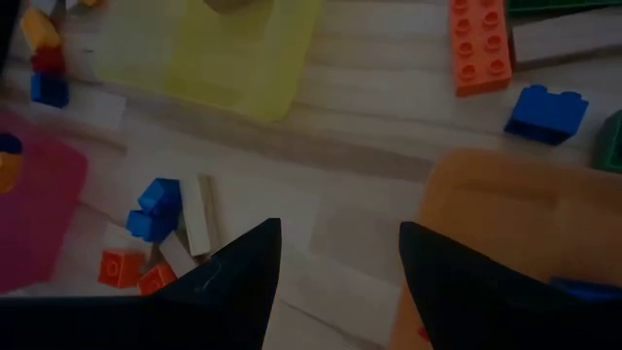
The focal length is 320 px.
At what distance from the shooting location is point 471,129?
0.219 metres

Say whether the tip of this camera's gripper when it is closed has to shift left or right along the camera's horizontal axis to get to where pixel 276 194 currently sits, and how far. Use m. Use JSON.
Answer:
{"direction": "left", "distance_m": 0.044}

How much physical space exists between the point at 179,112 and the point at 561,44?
12.79 inches

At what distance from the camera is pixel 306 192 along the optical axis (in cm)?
26.4

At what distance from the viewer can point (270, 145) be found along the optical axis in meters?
0.282

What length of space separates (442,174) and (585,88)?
0.324 ft

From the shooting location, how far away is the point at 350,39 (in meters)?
0.263

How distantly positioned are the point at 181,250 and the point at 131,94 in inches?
7.87

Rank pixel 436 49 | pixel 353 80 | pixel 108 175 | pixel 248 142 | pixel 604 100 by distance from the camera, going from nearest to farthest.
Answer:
pixel 604 100, pixel 436 49, pixel 353 80, pixel 248 142, pixel 108 175

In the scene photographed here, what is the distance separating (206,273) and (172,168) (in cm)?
28.9

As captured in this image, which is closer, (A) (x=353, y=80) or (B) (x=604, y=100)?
(B) (x=604, y=100)

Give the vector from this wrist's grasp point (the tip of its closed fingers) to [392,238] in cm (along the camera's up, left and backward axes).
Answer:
(-2.7, -4.6, -12.3)

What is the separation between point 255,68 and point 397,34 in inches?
5.19

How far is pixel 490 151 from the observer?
0.213m

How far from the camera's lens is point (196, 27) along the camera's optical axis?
0.334 m

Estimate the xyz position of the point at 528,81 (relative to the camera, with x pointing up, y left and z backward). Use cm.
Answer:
(6.4, -14.2, -20.8)

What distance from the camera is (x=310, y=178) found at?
26.4 cm

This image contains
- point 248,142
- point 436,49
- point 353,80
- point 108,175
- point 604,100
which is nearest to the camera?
point 604,100

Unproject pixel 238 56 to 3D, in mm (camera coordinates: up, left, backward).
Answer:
(117, 74, -307)

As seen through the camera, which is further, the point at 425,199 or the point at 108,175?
the point at 108,175

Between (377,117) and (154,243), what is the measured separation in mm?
241

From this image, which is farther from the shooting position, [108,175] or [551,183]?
[108,175]

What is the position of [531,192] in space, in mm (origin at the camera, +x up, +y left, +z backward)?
(-10, -138, -201)

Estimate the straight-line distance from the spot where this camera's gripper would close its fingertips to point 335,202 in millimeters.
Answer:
144

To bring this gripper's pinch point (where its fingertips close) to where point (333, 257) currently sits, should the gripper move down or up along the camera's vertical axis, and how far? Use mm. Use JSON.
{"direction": "down", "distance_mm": 44}

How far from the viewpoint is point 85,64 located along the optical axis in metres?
0.407

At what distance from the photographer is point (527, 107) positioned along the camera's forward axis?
0.595 feet
